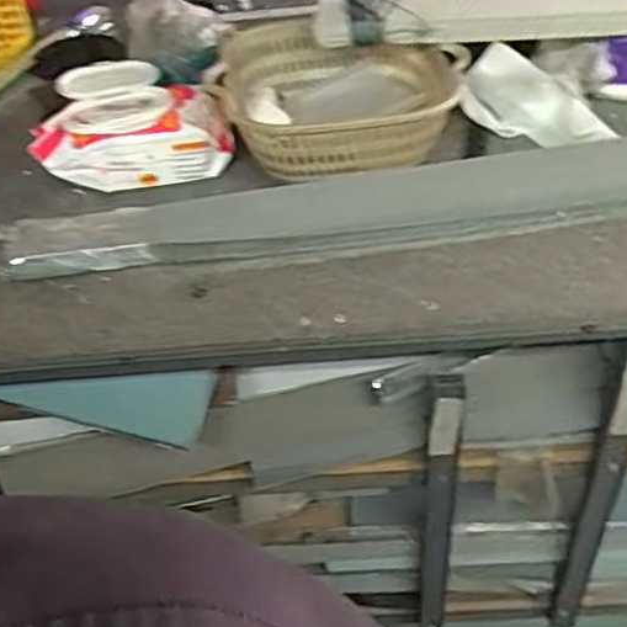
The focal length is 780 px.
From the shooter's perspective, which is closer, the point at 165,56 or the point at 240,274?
the point at 240,274

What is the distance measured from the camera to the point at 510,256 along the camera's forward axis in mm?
581

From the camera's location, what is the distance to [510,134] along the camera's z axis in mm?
698

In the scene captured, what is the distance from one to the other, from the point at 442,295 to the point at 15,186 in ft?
1.293

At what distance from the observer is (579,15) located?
66.6cm

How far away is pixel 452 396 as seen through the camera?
2.100 ft

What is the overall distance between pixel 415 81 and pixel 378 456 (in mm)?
343

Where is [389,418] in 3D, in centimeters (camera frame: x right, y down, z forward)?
(6.8, 9.4, 69.9)

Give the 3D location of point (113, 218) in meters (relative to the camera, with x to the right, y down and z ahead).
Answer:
(-0.155, -0.074, 0.614)

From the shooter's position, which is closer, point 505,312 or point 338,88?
point 505,312

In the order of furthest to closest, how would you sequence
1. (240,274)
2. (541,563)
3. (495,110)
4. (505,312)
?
(541,563) > (495,110) > (240,274) > (505,312)

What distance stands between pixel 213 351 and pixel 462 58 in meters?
0.331

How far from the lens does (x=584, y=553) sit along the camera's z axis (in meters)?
0.854

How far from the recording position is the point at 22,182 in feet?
2.276

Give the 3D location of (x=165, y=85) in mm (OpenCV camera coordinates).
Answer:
(-129, -199, 687)

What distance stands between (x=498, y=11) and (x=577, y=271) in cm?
25.4

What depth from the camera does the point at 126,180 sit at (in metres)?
0.670

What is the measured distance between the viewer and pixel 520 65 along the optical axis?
2.211ft

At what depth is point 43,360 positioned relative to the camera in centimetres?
55.1

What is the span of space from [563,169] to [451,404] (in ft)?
0.706

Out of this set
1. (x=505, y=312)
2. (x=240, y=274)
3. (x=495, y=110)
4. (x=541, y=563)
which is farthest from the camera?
(x=541, y=563)

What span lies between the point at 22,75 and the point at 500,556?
726 millimetres

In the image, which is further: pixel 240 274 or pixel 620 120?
pixel 620 120
